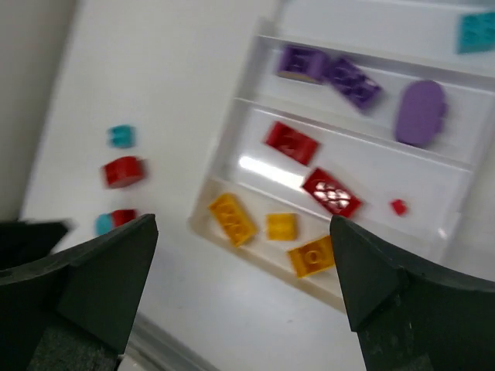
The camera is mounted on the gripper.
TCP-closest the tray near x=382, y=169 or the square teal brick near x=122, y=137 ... The tray.
